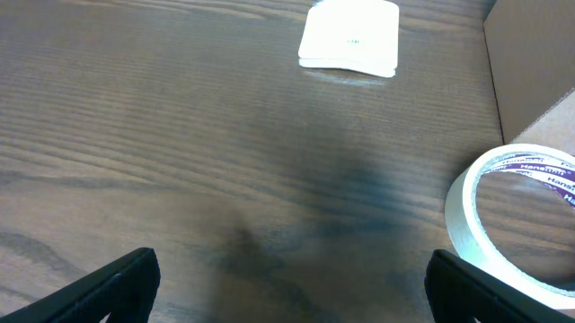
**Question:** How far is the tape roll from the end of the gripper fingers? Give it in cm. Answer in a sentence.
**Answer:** From the end effector fingertips to the tape roll it is 17.8 cm.

